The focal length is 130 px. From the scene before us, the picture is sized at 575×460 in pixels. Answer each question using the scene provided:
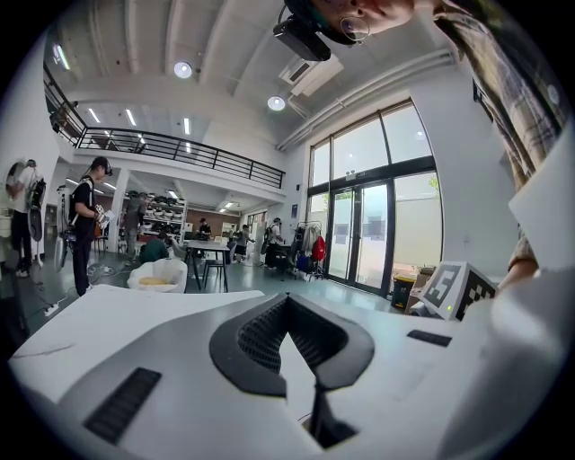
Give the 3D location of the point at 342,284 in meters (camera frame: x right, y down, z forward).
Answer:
(1.381, 1.371, 3.040)

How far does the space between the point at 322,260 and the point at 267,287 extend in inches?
66.81

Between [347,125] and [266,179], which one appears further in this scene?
[266,179]

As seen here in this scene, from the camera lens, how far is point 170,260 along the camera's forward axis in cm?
162.1

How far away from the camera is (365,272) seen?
2648 millimetres

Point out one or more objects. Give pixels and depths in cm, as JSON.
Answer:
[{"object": "railed mezzanine", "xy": [180, 148], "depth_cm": 328.3}]

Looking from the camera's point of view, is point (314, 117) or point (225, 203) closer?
point (314, 117)

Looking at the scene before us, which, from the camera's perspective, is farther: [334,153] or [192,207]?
[192,207]

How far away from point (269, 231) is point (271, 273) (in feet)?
4.17

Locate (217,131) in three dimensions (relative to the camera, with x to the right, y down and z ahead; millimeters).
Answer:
(-2329, -3310, 3761)

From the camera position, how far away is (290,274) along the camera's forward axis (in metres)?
3.74

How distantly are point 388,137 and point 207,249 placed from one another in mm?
4296

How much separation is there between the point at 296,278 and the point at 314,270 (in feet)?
1.59

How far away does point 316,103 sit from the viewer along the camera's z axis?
11.006 feet

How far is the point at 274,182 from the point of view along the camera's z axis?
4911 millimetres

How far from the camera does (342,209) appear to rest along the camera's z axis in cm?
331.5

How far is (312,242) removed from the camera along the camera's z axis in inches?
134.16

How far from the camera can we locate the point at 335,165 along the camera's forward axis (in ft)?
11.76
